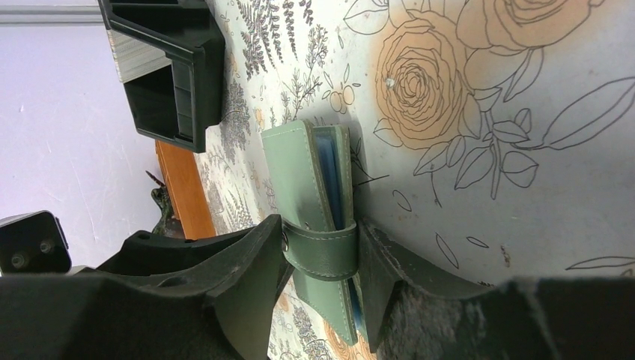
Q: How far do you reckon pixel (513, 169) is from pixel (41, 99)?
a) 53 centimeters
b) 88 centimeters
A: b
Q: Given 50 centimeters, is pixel (42, 188) nearer the camera than that?
a) No
b) Yes
A: a
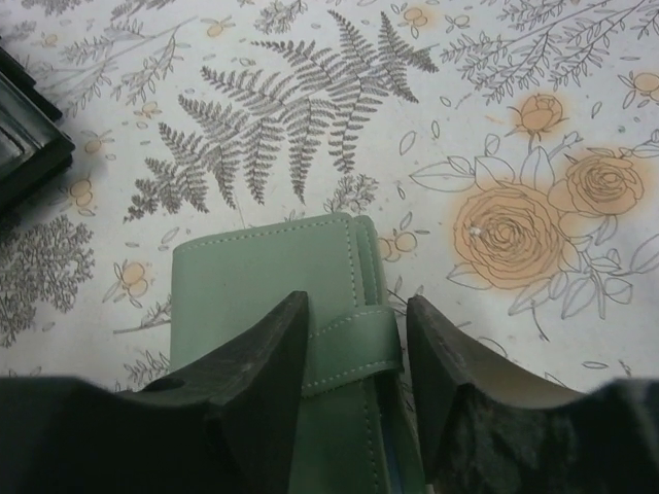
Q: How far do you reckon pixel (107, 226) is from pixel (155, 151)?
a) 4 centimeters
b) 2 centimeters
A: a
Q: Given 31 centimeters, is pixel (107, 226) nearer the camera than that?
a) No
b) Yes
A: b
